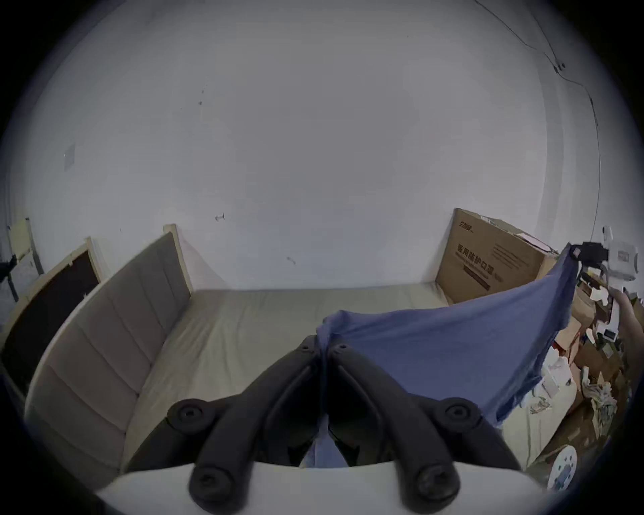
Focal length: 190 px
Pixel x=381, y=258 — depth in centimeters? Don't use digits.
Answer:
One hundred one centimetres.
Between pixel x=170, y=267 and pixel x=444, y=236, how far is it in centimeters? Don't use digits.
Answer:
One hundred fifty centimetres.
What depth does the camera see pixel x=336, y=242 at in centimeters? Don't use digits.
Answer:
Ninety-three centimetres.
